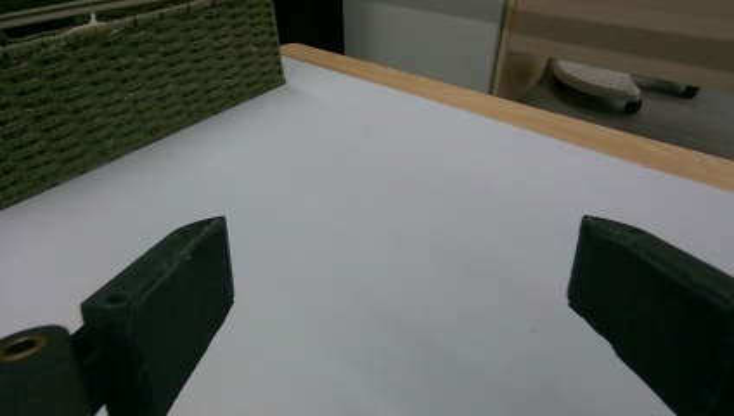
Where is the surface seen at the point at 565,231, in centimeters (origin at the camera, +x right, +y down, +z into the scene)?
(14.9, 1.8, 28.1)

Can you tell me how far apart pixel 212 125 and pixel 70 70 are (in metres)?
0.135

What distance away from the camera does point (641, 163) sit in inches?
14.68

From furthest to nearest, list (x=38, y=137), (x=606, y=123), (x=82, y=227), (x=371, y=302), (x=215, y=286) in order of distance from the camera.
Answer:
(x=606, y=123)
(x=38, y=137)
(x=82, y=227)
(x=371, y=302)
(x=215, y=286)

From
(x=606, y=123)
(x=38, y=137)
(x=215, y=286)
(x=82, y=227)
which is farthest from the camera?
(x=606, y=123)

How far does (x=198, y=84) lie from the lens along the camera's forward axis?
42.0 centimetres

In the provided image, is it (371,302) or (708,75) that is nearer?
(371,302)

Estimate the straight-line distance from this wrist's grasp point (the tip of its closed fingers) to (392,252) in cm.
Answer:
16.5

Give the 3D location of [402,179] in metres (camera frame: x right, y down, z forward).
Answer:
(0.033, -0.025, 0.340)

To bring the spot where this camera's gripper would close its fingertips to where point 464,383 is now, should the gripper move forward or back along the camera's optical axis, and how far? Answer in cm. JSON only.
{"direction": "forward", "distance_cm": 8.9}

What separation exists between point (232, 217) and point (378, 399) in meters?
0.188

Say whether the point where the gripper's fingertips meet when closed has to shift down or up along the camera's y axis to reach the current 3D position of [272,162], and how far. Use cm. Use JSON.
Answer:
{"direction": "up", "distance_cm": 5.1}

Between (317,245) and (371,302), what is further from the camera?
(317,245)

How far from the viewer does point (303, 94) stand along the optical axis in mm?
482

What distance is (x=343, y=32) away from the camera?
1533 mm

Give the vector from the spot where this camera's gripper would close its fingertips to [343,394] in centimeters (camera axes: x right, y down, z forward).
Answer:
(-2.1, 9.3, 8.8)

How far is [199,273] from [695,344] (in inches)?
3.66

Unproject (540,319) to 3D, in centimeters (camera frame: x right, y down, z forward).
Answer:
(10.6, 6.8, 22.8)

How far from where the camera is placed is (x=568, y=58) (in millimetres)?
1272

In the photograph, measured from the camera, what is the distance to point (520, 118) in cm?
45.0

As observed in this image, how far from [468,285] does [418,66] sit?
1482 millimetres

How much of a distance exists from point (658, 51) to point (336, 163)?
1238 millimetres

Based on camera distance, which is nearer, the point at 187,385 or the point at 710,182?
the point at 187,385

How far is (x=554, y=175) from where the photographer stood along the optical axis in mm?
332

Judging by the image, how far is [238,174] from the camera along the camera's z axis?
1.176 feet

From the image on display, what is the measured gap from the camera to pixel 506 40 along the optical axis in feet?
4.472
